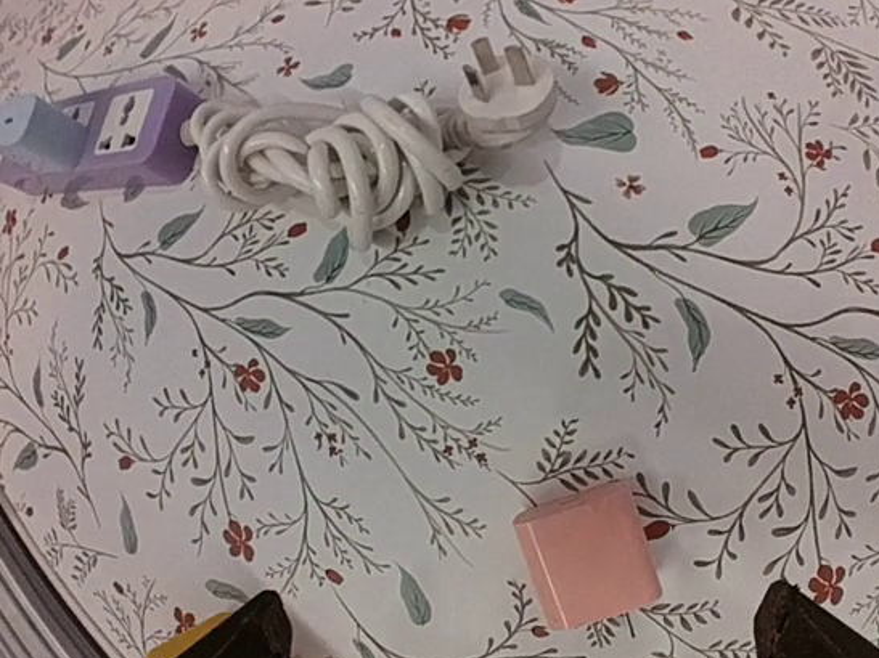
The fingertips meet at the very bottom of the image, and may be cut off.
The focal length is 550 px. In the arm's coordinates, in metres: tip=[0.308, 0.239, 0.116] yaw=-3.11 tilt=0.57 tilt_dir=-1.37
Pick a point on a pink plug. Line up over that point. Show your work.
Pink plug: pixel (584, 540)
Spot straight below the gripper: (548, 533)
Gap right in the picture ≈ 0.011 m
Gap up in the picture ≈ -0.002 m
Picture right, in the arm's axes = (cos(yaw), sin(yaw)) = (cos(-3.11), sin(-3.11)) = (-1.000, -0.032)
Picture up, in the arm's axes = (-sin(yaw), cos(yaw)) = (0.032, -1.000)
Move = gap right × picture right + gap up × picture up = 0.011 × (-1.000, -0.032) + (-0.002) × (0.032, -1.000) = (-0.011, 0.002) m
New position = tip + move = (0.308, 0.239) + (-0.011, 0.002) = (0.297, 0.241) m
Distance to move = √((-0.011)² + 0.002²) = 0.011 m
Already lined up (within 0.02 m)? 0.011 < 0.02, so yes
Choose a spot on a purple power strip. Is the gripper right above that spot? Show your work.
Purple power strip: pixel (134, 150)
Spot straight below the gripper: (548, 533)
Gap right in the picture ≈ -0.189 m
Gap up in the picture ≈ 0.162 m
Picture right, in the arm's axes = (cos(yaw), sin(yaw)) = (cos(-3.11), sin(-3.11)) = (-1.000, -0.032)
Picture up, in the arm's axes = (-sin(yaw), cos(yaw)) = (0.032, -1.000)
Move = gap right × picture right + gap up × picture up = -0.189 × (-1.000, -0.032) + 0.162 × (0.032, -1.000) = (0.194, -0.156) m
New position = tip + move = (0.308, 0.239) + (0.194, -0.156) = (0.502, 0.083) m
Distance to move = √(0.194² + (-0.156)²) = 0.249 m
Lined up (within 0.02 m)? 0.249 ≥ 0.02, so no
